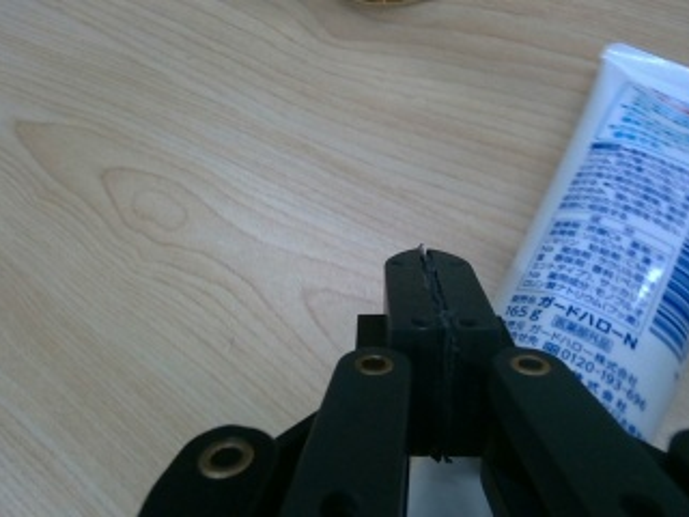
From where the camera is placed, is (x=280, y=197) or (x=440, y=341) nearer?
(x=440, y=341)

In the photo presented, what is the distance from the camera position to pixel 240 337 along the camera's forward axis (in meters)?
0.142

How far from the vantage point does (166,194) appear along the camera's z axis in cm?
17.1

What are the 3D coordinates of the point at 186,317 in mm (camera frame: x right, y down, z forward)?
(-48, 18, 149)

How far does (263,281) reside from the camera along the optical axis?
147 millimetres

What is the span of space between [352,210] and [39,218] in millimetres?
117

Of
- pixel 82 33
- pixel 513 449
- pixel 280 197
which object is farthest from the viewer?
pixel 82 33

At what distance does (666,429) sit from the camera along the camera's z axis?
0.345ft

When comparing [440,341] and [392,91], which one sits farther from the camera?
[392,91]

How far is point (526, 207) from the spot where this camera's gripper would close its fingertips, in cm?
4.9

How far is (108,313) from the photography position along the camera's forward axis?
0.511 feet

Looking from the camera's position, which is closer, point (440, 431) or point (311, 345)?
point (440, 431)

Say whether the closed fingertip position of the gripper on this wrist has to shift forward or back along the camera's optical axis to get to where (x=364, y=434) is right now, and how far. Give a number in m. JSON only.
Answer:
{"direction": "back", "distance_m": 0.055}

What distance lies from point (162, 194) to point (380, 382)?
0.132m

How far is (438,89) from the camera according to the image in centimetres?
16.2

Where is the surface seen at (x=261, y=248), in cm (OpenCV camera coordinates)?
(-2.6, -0.3, 15.2)

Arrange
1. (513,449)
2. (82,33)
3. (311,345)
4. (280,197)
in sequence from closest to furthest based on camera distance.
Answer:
1. (513,449)
2. (311,345)
3. (280,197)
4. (82,33)

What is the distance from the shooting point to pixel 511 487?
2.50 inches

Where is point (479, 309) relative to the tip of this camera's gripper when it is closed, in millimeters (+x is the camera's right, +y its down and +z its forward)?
(5, 2, -31)

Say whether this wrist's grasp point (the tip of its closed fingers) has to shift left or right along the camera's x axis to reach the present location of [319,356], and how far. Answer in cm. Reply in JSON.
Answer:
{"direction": "left", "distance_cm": 2.5}

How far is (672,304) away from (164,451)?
137mm

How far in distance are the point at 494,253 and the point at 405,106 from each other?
6.3 cm

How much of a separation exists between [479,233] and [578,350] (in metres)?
0.045

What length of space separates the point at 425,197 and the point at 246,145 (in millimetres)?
69

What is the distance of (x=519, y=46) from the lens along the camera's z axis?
16.2cm

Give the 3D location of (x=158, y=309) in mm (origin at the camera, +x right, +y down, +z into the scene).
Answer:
(-58, 16, 152)

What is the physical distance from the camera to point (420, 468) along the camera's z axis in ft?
0.307
